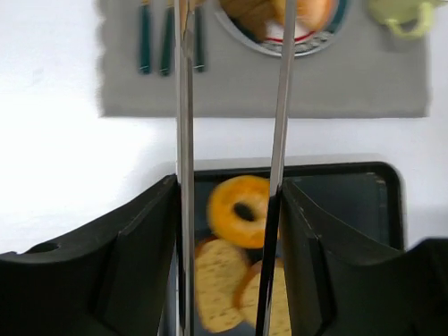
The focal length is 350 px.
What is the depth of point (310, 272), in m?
0.078
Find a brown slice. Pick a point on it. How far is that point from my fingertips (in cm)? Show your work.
Where the fingertips would meet: pixel (227, 185), depth ~ 14.9 cm
Brown slice: pixel (222, 265), depth ~ 41.7 cm
Ahead = object depth - fingertip depth = 41.7 - 14.9 = 26.8 cm
Right of the fingertips ~ -1.7 cm
Down from the fingertips ~ 12.5 cm
Total distance = sqrt(ahead**2 + right**2 + down**2) = sqrt(26.8**2 + (-1.7)**2 + 12.5**2) = 29.6 cm
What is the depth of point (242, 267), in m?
0.421
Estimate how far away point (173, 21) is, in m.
0.429
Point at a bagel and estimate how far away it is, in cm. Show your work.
Location: (238, 201)
Edges: (233, 243), (241, 176)
Apparent size = sqrt((241 - 233)**2 + (243 - 176)**2) = 67 px
Physical size ~ 7.8 cm
Distance = focal length * physical size / apparent size = 350 * 7.8 / 67 = 40.7 cm
